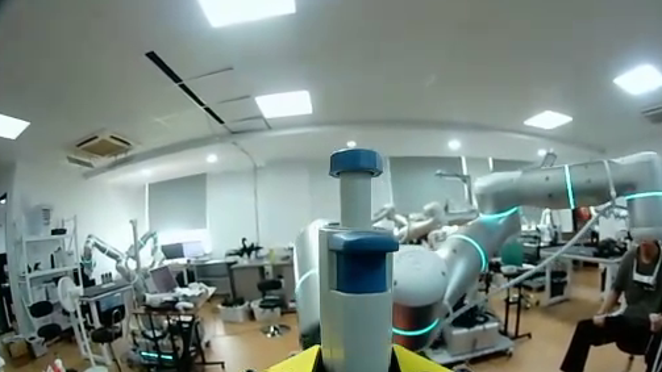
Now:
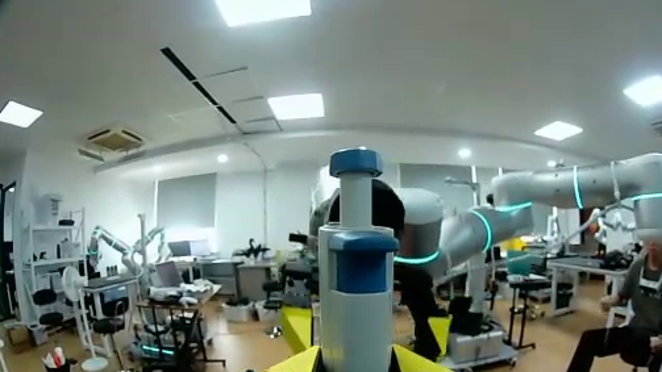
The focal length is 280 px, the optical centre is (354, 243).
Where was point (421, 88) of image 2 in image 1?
[409, 82]
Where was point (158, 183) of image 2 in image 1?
[148, 186]
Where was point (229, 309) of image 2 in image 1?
[225, 310]
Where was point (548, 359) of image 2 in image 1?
[544, 348]
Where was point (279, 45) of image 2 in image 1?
[265, 44]
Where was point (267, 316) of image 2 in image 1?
[263, 315]
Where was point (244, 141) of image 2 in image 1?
[232, 140]
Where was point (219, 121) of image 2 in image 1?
[206, 122]
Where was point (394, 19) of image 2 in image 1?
[380, 14]
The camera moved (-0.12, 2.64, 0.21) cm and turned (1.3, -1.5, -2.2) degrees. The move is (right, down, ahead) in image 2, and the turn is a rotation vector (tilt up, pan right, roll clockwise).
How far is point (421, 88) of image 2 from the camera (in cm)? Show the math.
Same point in image 1: (409, 82)
Lens distortion: too large to triangulate
Estimated depth ≈ 256.0 cm
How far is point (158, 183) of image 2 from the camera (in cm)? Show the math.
Same point in image 1: (148, 186)
Lens distortion: too large to triangulate
Estimated depth ≈ 514.4 cm
